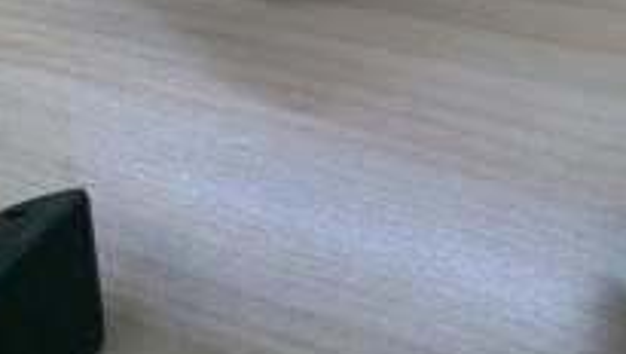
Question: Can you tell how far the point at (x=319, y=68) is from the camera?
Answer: About 0.122 metres

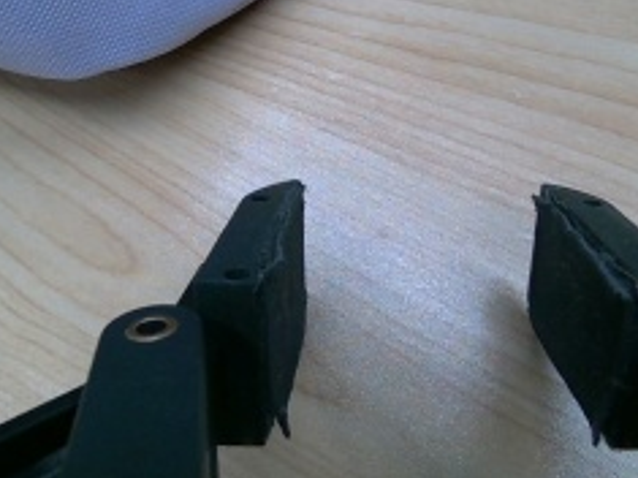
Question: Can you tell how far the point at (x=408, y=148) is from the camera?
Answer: About 0.129 metres

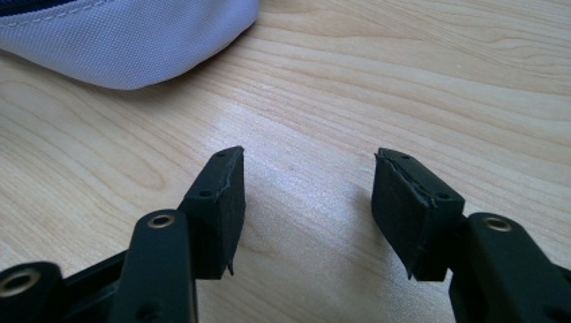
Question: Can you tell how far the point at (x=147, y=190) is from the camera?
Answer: About 0.111 metres

